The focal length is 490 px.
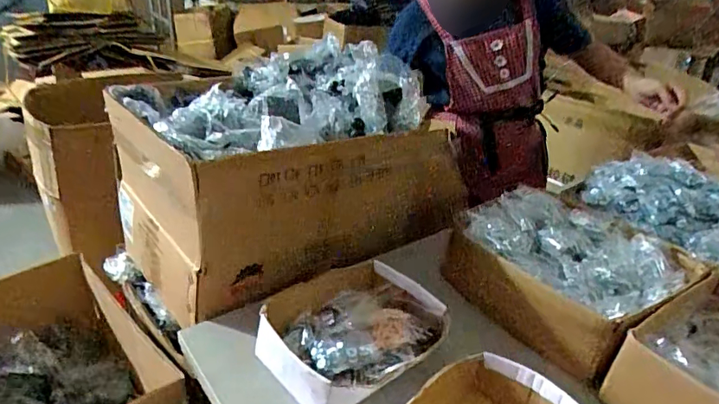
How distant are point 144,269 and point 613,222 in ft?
2.90

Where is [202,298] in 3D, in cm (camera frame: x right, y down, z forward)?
(-24.4, 14.8, 76.7)

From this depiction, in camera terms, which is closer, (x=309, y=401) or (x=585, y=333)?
(x=309, y=401)

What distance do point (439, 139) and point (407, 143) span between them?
0.50 meters

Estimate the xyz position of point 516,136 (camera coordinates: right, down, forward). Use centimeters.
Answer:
(46.1, -19.3, 145.0)

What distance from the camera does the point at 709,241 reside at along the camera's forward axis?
837mm

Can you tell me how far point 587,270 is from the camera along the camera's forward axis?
76.8 centimetres

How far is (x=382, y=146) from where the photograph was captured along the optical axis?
0.83 m

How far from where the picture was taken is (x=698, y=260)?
31.39 inches

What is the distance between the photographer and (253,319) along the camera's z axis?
2.527 ft

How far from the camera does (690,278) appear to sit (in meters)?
0.76

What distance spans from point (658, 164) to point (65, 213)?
135.9cm

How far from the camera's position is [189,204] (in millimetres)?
742

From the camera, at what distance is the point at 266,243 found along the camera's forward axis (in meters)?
0.79

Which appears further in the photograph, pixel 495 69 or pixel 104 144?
pixel 495 69

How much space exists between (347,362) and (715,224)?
68.9 cm

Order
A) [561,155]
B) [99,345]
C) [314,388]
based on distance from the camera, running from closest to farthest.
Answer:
[314,388]
[99,345]
[561,155]

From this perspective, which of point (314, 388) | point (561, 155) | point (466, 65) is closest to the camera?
point (314, 388)

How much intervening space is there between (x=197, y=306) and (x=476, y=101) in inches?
34.43

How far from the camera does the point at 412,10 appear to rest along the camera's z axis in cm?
111.8

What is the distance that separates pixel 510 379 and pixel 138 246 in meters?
0.73

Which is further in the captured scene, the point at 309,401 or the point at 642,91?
the point at 642,91

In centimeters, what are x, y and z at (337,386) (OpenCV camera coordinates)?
(-2.6, 22.0, 59.7)
